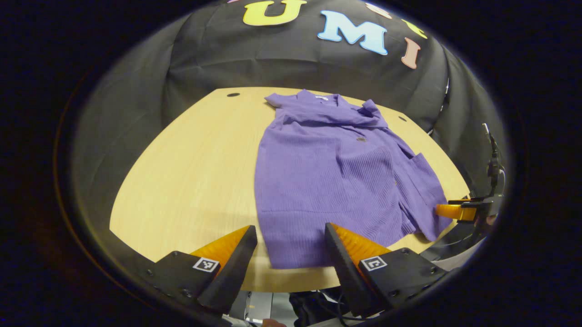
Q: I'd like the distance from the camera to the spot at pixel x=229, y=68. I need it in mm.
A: About 594mm from the camera.
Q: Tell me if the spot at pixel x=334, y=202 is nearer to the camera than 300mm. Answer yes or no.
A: Yes.
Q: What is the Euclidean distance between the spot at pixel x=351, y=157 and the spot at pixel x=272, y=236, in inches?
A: It's about 7.7in.
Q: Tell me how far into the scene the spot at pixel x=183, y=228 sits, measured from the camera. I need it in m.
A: 0.139m or so.
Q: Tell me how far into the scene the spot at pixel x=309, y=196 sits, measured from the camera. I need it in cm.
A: Estimated at 20.4cm.
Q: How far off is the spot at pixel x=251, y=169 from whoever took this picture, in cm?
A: Maybe 23.4cm.
